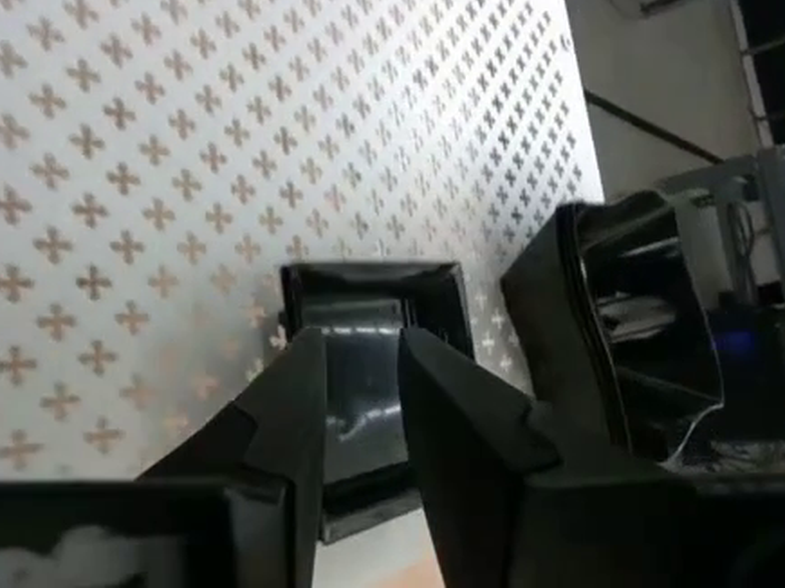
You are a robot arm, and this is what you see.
<question>Hey, is the square dark mini plate near (360,300) within 20 millimetres of your fingertips right now?
[A] No
[B] Yes</question>
<answer>[A]</answer>
